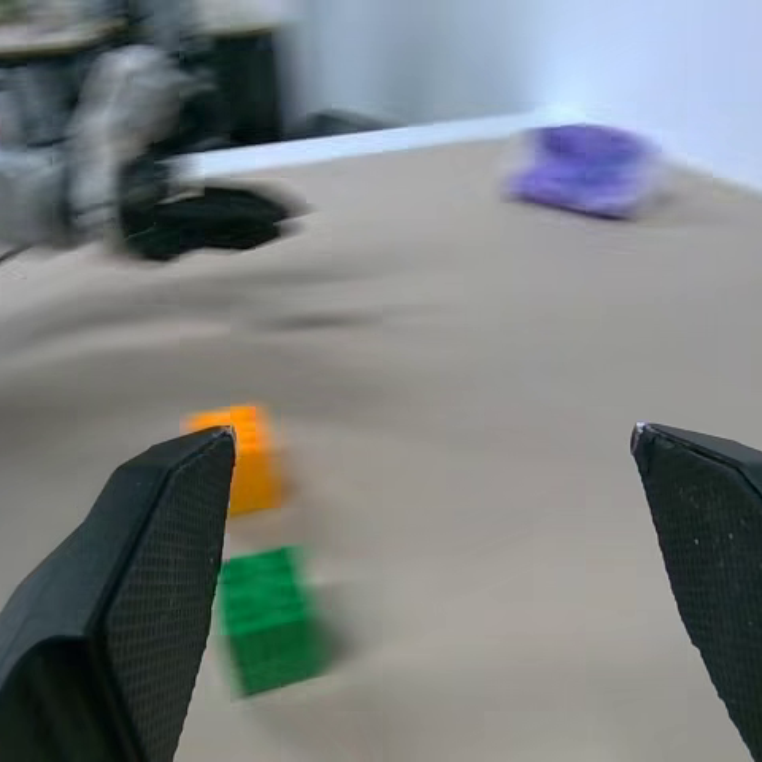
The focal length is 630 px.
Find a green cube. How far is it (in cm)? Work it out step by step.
Position in the image: (267, 619)
Edges: (247, 555), (287, 683)
Span in pixels = √((287 − 247)² + (683 − 555)²) = 134 px
Actual span ≈ 4.2 cm
Distance = focal length × actual span / span in pixels = 630 × 4.2 / 134 = 19.7 cm
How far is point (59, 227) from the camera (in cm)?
35.8
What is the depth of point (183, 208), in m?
0.350
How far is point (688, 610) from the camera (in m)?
0.086
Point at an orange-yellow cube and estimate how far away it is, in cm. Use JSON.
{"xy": [257, 491], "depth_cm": 26.8}
